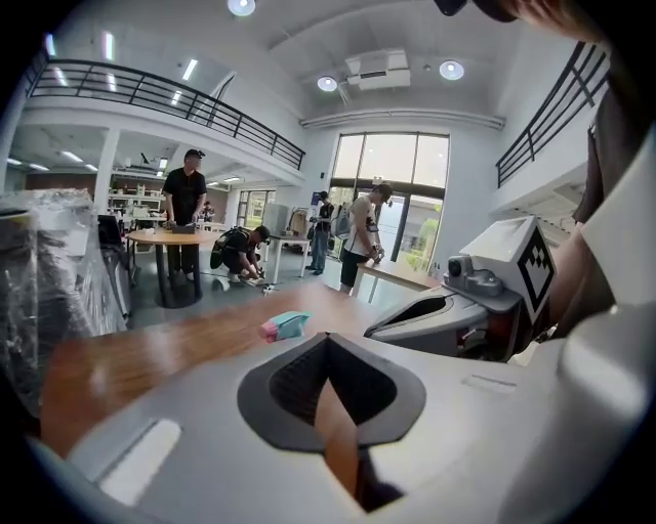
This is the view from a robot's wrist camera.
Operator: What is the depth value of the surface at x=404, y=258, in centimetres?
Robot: 392.1 centimetres
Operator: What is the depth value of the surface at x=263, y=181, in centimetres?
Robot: 545.2 centimetres
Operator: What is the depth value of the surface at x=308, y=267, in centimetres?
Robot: 338.0 centimetres
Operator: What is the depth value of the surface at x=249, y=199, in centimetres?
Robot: 603.3 centimetres
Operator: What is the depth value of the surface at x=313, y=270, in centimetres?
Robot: 342.4 centimetres
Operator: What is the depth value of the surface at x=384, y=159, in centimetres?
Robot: 386.8 centimetres
